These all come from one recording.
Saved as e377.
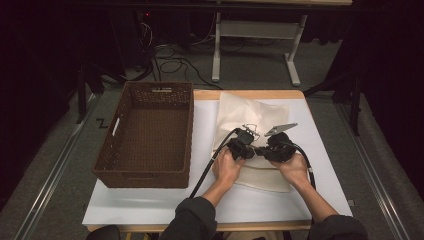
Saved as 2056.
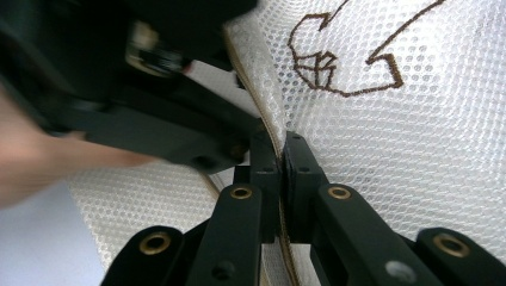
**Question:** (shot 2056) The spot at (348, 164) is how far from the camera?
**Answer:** 128 mm

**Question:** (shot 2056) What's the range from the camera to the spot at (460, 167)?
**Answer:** 133 mm

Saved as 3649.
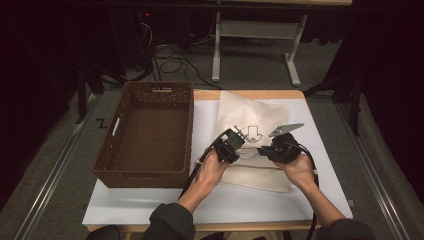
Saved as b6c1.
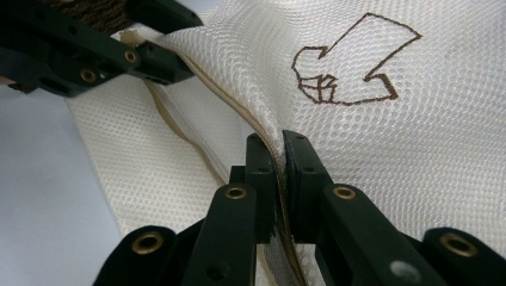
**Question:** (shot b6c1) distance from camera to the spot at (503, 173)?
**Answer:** 148 mm

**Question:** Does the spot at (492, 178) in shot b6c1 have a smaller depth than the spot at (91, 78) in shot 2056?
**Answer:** no

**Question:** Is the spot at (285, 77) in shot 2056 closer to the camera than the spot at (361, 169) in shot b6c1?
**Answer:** no

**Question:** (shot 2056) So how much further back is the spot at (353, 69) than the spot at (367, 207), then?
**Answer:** 86 mm

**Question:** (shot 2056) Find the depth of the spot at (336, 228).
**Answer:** 60 mm

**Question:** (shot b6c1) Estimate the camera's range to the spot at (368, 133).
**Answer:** 128 mm

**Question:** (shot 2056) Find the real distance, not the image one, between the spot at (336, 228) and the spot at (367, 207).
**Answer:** 12 mm

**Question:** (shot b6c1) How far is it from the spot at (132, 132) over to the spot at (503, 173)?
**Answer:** 233 mm

